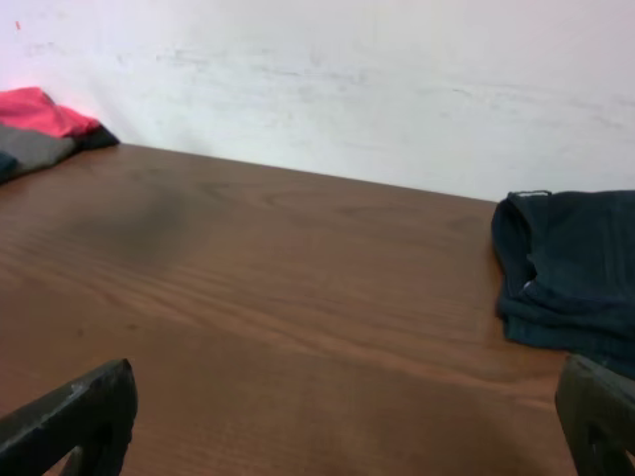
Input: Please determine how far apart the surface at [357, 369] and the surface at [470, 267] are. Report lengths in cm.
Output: ~19.1 centimeters
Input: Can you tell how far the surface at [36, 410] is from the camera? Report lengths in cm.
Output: ~7.4 centimeters
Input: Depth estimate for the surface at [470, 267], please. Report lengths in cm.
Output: ~44.4 centimeters
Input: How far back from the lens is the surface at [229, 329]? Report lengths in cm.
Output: ~35.5 centimeters
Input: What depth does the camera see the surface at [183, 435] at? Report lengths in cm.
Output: ~27.3 centimeters
